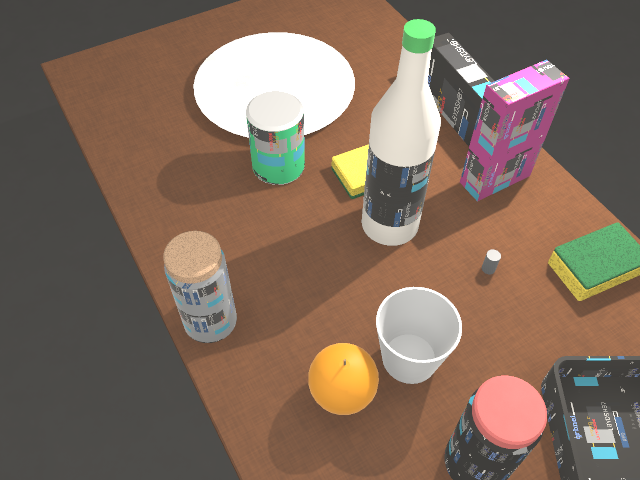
camera to the jar at (200, 285) longer than camera to the spot at (514, 140)? No
Looking at this photo, is the plate at (274, 70) or the cap at (491, 261) farther from where the picture was taken? The plate
What depth does the camera see the sponge at (597, 261) at? 775 mm
How far is the spot at (532, 376) from me, looking through this camera? 723 mm
Of the spot at (553, 138) and the spot at (552, 434), is the latter farther from the camera? No
